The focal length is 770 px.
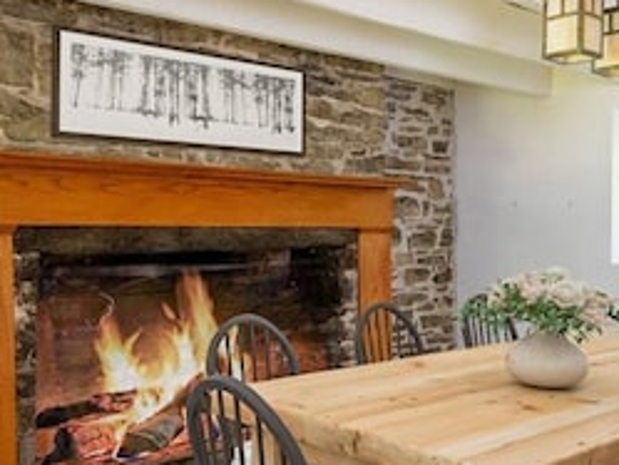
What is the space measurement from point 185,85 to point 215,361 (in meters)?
1.54

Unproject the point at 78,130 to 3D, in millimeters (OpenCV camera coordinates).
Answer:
(-957, -421, 3114)

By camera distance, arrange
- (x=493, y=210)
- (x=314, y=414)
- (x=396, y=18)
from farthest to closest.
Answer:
1. (x=493, y=210)
2. (x=396, y=18)
3. (x=314, y=414)

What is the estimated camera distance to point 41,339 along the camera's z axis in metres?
3.28

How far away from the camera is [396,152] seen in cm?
526

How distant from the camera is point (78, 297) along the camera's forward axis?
340 centimetres

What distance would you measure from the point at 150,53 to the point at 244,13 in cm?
45

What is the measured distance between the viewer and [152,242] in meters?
3.39

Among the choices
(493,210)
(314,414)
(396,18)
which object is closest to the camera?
(314,414)

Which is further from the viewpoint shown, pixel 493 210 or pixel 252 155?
pixel 493 210

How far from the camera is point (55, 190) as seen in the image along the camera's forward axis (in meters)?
2.98

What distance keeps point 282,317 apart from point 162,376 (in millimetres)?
764

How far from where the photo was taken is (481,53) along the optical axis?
4.48m

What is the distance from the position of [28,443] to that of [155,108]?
1.49 meters

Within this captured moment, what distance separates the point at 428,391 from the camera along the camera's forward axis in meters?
2.28

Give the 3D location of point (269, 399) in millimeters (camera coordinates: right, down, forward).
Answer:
(-116, 456, 2143)

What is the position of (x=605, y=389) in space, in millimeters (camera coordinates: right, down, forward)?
(857, 455, 2347)

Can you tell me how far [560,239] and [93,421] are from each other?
3123 mm

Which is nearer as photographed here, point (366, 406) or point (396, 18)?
point (366, 406)

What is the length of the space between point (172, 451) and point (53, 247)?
1235 millimetres

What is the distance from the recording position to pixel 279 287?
165 inches

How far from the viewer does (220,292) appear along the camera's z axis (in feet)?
12.9
